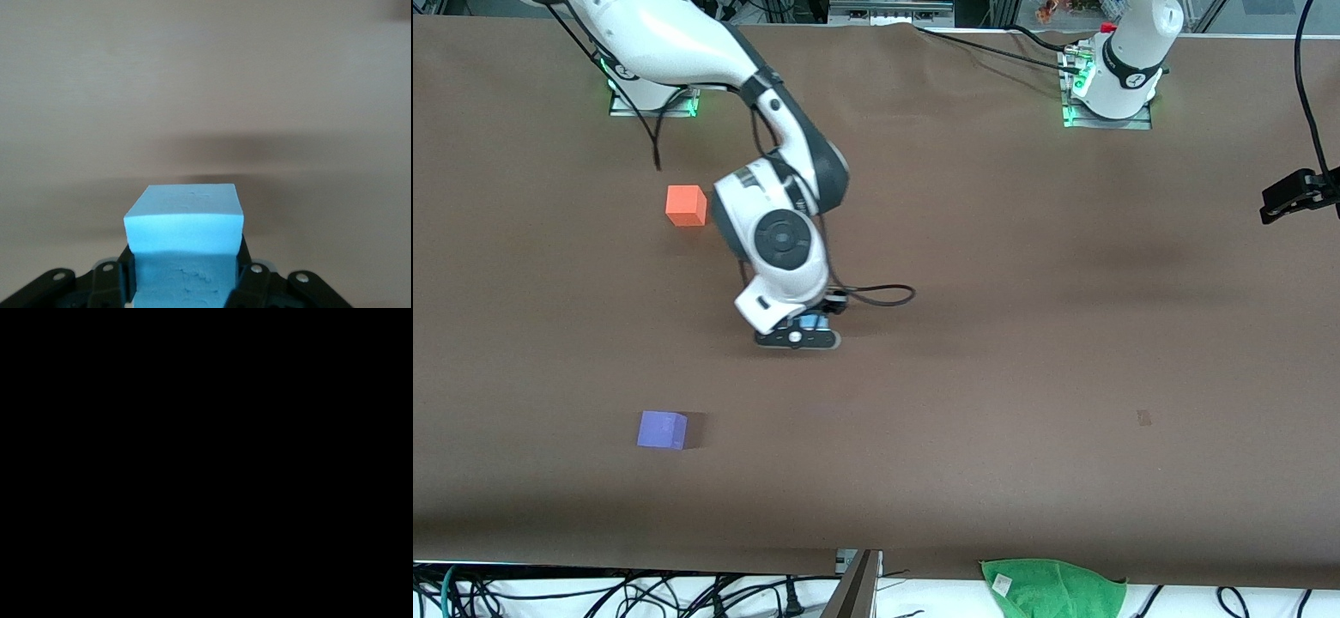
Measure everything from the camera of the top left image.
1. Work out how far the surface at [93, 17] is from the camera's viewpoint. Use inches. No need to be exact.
9 in from the camera.
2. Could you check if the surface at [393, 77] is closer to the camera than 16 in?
yep
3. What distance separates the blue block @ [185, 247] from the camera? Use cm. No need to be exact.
Estimated at 13 cm.
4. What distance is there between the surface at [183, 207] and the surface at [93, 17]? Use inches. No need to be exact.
My estimate is 8 in.
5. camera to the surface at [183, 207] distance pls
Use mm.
Around 134 mm.
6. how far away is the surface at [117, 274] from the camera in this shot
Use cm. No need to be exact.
Its depth is about 11 cm.
